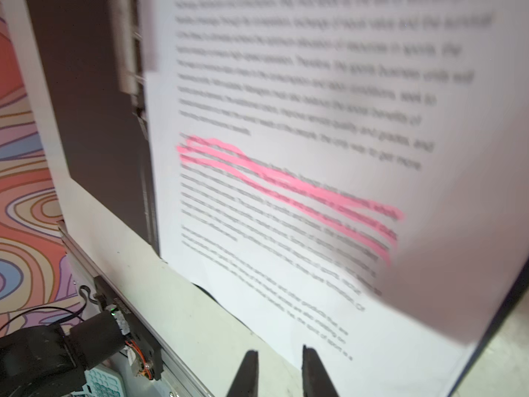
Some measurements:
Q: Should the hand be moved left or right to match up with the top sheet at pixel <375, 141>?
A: Pretty sure it's right.
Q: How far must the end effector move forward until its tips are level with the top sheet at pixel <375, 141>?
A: I'd say 0.036 m.
